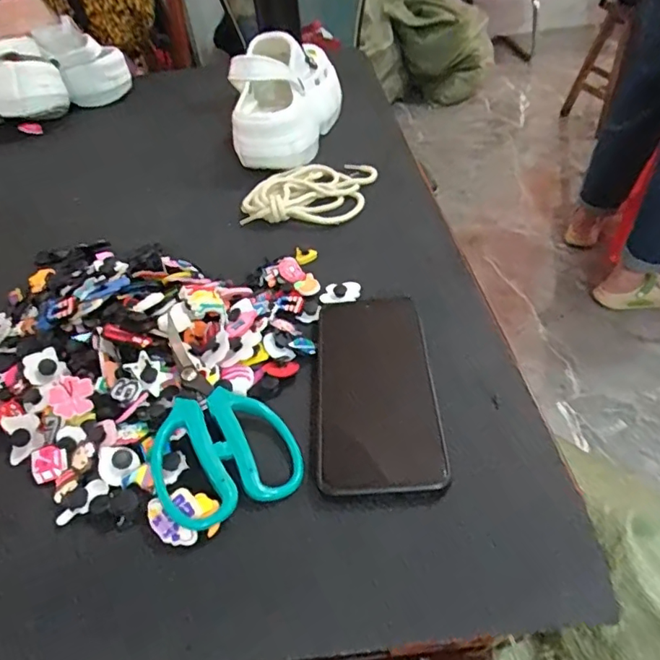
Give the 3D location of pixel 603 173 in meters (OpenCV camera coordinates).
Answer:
(0.804, -0.460, 1.526)

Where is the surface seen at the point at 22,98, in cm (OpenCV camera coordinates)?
(-44.6, -33.5, 75.0)

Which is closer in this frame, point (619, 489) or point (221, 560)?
point (221, 560)

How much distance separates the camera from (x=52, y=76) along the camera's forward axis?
79.0 centimetres

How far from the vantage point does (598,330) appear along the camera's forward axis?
1.462 meters

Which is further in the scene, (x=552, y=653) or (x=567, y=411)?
(x=567, y=411)

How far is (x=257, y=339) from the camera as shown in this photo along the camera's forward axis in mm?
372

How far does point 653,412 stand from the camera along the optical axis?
1.232m

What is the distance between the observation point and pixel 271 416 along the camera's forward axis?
0.330 meters

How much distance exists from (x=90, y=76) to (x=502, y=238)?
1362 millimetres

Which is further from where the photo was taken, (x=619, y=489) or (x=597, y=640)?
(x=619, y=489)

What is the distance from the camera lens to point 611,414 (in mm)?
1239

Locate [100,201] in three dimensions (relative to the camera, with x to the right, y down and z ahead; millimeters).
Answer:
(-356, -198, 803)

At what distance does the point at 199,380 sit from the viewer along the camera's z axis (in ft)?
1.147

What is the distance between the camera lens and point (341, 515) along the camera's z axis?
0.291m

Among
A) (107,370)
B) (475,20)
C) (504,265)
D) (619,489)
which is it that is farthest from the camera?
(475,20)

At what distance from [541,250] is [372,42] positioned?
56.68 inches

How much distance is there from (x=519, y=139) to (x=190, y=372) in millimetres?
2465

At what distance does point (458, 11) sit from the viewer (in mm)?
2347

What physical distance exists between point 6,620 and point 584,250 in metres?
1.821

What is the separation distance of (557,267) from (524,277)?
0.138m

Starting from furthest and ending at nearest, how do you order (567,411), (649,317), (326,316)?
(649,317) > (567,411) > (326,316)

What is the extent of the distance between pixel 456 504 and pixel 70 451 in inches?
9.37
